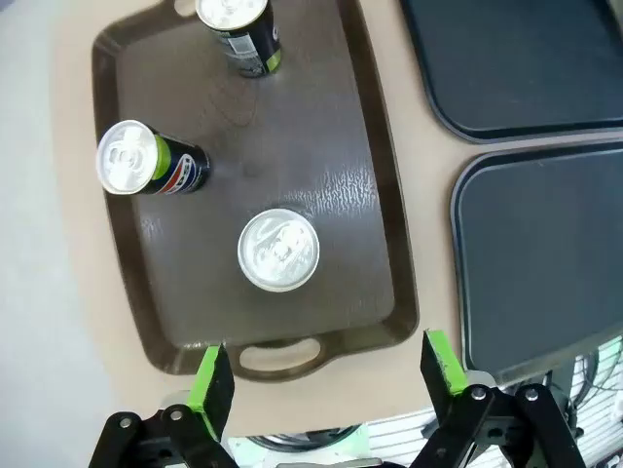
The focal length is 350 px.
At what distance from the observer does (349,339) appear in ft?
1.115

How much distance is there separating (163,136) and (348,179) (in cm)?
17.3

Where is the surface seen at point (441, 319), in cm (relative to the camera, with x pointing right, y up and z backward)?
(13.7, -8.4, -34.7)

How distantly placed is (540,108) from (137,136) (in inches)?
15.37

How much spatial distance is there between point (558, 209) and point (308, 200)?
11.03 inches

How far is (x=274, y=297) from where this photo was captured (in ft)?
1.137

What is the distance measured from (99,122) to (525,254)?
0.472m

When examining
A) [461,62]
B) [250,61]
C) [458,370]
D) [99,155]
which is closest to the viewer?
[458,370]

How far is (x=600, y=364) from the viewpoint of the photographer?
1.663 ft

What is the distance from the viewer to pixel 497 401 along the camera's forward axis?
0.087 meters

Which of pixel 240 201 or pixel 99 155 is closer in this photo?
pixel 99 155

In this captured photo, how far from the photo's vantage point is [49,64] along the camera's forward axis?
318 millimetres

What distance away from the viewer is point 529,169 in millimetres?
322

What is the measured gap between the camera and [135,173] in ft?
0.705

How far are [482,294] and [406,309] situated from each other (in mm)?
89

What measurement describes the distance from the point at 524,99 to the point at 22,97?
61.2 cm

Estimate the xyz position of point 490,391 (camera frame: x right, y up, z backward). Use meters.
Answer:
(0.053, -0.046, -0.089)

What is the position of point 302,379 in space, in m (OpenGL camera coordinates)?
(-0.010, -0.152, -0.360)

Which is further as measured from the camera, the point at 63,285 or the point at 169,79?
the point at 63,285

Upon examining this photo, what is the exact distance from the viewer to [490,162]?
32.1 cm

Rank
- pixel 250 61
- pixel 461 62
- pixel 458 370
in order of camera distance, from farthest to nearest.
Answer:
pixel 461 62
pixel 250 61
pixel 458 370

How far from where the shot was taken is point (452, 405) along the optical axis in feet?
0.291

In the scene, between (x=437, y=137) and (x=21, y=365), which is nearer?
(x=437, y=137)
